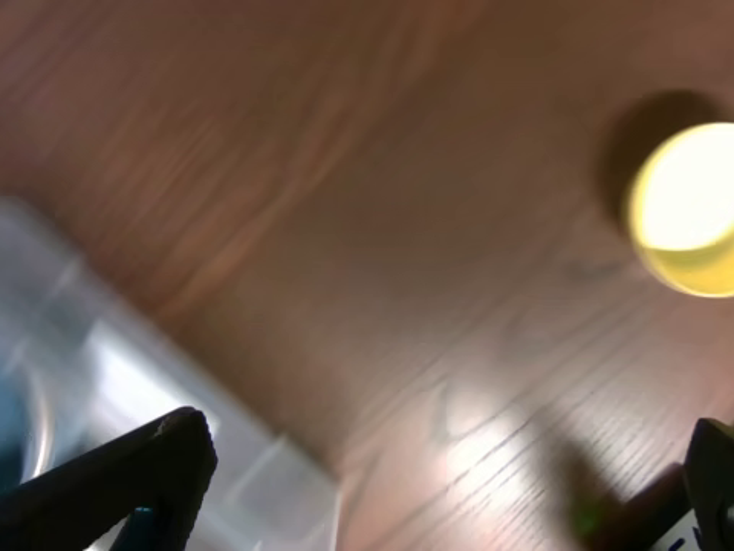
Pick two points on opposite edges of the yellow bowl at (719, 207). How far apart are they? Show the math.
Actual size ≈ 12.6 cm
Edge pixels: (719, 123), (719, 296)
Apparent size = 296 - 123 = 173 px
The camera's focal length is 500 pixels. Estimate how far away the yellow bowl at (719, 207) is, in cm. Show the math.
Distance = focal length * actual size / apparent size = 500 * 12.6 / 173 = 36.4 cm
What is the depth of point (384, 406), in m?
0.398
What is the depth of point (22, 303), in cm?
37.2
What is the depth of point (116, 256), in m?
0.377
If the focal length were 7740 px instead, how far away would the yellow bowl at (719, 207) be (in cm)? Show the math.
Distance = focal length * actual size / apparent size = 7740 * 12.6 / 173 = 563.7 cm
